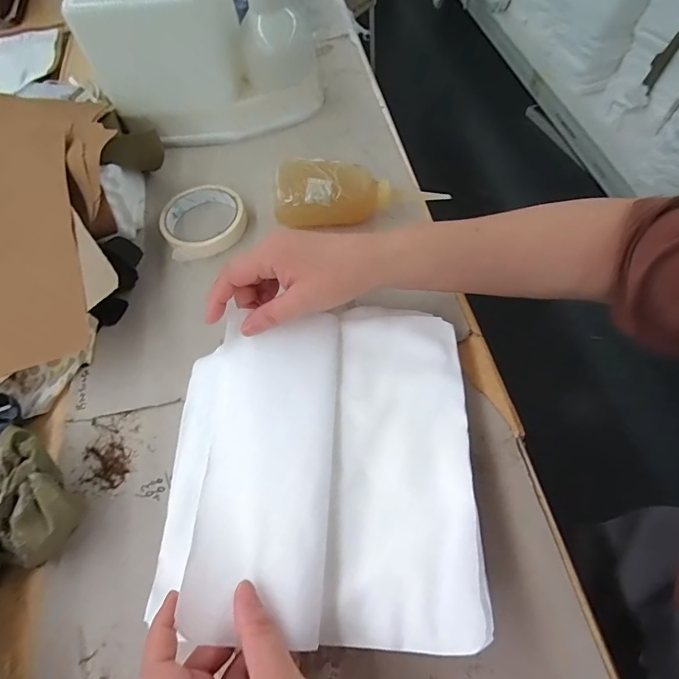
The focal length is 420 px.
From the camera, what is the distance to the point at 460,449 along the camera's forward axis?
28.8 cm

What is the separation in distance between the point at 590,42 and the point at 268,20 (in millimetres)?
1430

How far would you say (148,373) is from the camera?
15.43 inches

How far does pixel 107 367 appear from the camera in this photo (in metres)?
0.397

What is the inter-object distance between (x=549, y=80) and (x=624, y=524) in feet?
5.299

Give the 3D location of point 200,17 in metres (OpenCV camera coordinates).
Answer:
(-0.147, -0.342, 0.449)

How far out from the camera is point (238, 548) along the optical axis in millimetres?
267

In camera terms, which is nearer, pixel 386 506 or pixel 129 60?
pixel 386 506

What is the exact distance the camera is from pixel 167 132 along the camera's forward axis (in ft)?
1.739

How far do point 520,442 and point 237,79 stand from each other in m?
0.508

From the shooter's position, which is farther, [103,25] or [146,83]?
[146,83]

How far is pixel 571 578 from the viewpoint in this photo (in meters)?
0.281

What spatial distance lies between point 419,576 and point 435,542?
0.021m

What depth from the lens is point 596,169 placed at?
1.401m

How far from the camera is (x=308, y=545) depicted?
0.268 meters

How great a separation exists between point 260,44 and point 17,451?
0.486 meters

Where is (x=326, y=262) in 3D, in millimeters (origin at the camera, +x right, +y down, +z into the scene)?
(-9, -56, 310)

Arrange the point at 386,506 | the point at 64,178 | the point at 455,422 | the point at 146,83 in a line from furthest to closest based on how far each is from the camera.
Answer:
the point at 146,83 → the point at 64,178 → the point at 455,422 → the point at 386,506

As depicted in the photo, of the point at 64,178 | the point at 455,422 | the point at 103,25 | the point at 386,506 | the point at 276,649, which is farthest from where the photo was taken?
the point at 103,25

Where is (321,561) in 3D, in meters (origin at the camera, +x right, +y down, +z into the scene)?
(-0.011, 0.139, 0.264)

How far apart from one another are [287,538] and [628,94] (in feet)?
5.474

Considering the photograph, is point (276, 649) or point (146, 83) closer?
point (276, 649)

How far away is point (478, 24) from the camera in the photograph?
5.963 feet
